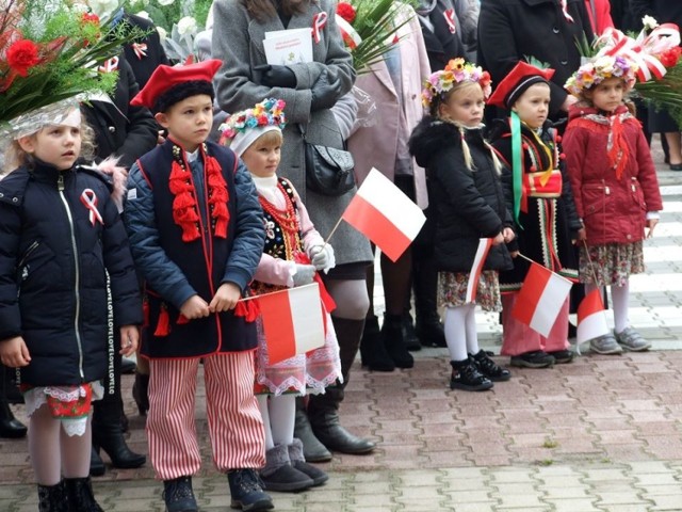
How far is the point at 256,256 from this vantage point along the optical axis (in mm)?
8336

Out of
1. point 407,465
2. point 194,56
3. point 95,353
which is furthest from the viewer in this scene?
point 194,56

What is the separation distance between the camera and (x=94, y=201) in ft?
26.4

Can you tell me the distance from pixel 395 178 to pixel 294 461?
3279 millimetres

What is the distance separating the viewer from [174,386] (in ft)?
27.5

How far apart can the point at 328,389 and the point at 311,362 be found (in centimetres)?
51

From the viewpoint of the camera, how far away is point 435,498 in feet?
28.2

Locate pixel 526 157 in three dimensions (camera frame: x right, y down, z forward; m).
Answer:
(1.03, -0.55, 11.80)

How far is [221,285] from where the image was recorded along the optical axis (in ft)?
26.9

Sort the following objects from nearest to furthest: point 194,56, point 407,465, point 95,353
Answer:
point 95,353 < point 407,465 < point 194,56

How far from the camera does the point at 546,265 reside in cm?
1194

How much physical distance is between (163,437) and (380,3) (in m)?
3.08

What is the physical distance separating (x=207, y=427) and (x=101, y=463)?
1.19 meters

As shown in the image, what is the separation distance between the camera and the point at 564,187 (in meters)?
12.0

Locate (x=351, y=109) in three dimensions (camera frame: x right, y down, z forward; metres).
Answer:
(0.05, -0.69, 10.08)

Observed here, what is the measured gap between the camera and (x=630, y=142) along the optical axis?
1225cm

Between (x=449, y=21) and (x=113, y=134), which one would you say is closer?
(x=113, y=134)

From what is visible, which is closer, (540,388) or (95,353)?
(95,353)

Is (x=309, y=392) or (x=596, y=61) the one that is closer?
(x=309, y=392)

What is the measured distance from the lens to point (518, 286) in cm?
1192

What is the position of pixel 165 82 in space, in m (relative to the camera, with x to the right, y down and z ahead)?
(-0.69, -0.68, 8.33)

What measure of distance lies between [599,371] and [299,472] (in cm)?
329

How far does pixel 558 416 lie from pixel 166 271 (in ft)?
9.76
